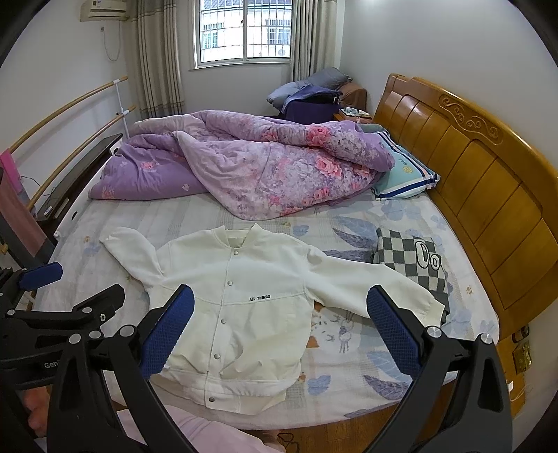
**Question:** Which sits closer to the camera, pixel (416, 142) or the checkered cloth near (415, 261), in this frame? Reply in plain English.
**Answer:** The nearer one is the checkered cloth near (415, 261).

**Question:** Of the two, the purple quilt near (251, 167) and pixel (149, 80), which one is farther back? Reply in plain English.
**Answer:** The more distant is pixel (149, 80).

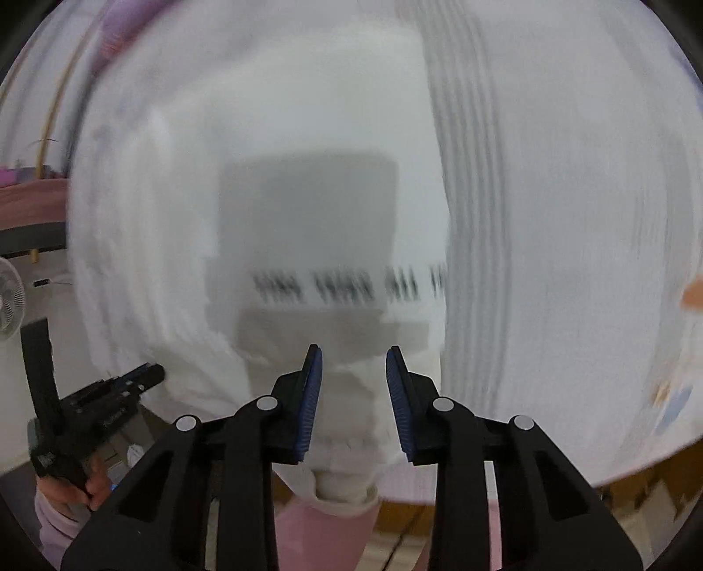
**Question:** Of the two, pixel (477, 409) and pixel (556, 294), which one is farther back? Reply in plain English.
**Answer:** The more distant is pixel (477, 409).

